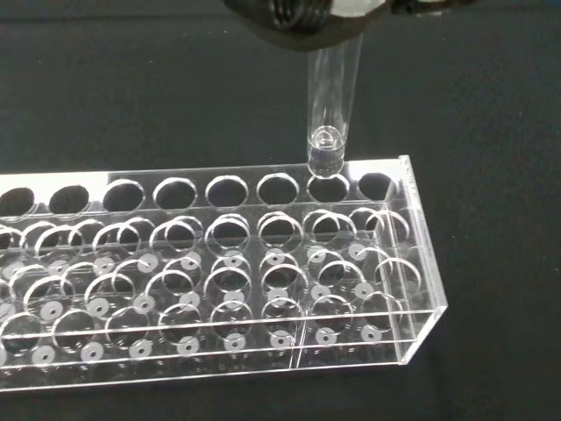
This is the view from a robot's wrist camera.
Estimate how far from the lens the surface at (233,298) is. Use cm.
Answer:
The depth is 27.5 centimetres.
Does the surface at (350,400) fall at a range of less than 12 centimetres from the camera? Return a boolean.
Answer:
False
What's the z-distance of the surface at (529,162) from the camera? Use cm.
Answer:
Roughly 36.0 centimetres.
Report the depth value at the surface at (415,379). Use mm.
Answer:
Somewhere near 278 millimetres.
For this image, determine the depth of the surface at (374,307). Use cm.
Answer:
27.8 centimetres, roughly.
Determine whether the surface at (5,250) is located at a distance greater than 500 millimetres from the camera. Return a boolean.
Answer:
False
